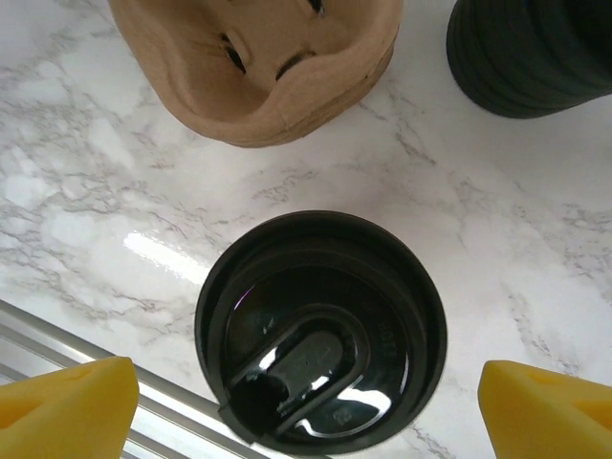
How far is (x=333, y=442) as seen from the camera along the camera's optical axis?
0.13 meters

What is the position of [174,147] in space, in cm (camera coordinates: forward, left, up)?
(24.0, 8.4, 5.4)

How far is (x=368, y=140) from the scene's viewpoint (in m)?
0.23

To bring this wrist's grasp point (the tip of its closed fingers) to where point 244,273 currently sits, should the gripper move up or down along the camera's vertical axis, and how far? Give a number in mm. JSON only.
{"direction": "up", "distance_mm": 23}

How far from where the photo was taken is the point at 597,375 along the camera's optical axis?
23.1cm

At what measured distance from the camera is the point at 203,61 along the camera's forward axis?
0.532ft

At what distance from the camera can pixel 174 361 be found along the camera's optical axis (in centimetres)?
26.2

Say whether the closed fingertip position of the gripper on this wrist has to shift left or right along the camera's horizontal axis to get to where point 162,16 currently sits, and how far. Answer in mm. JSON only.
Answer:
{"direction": "left", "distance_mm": 61}

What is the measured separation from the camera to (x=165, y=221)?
0.25 metres

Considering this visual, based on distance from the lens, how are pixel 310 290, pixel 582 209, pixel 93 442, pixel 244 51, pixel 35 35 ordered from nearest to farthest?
pixel 93 442 → pixel 310 290 → pixel 244 51 → pixel 582 209 → pixel 35 35

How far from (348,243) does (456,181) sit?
0.447 feet

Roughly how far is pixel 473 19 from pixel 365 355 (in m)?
0.16

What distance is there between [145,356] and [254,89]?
0.20 meters

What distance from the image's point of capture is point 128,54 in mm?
235

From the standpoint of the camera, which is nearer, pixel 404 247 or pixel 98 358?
pixel 404 247

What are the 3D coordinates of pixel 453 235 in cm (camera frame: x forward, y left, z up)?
(22.9, -9.0, -0.2)

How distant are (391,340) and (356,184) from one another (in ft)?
0.43

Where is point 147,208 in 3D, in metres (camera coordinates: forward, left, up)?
(0.248, 0.104, 0.016)

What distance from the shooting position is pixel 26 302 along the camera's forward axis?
0.27m

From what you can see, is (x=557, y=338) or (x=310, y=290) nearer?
(x=310, y=290)

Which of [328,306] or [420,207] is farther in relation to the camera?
[420,207]

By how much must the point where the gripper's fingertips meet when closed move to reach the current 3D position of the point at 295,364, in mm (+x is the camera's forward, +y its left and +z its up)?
(25, 4, -6)

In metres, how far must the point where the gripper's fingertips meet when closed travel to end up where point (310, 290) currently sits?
0.03

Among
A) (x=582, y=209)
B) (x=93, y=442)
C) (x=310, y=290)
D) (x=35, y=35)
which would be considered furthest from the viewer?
(x=35, y=35)

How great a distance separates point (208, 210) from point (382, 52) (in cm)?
14.9

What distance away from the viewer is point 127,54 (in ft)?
0.77

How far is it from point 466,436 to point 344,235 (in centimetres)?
20.7
